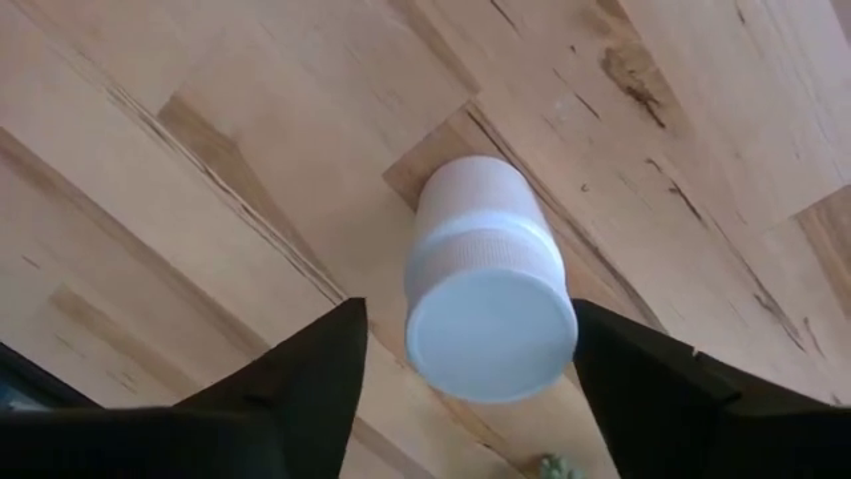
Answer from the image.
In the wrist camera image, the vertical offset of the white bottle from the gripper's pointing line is 17 mm up.
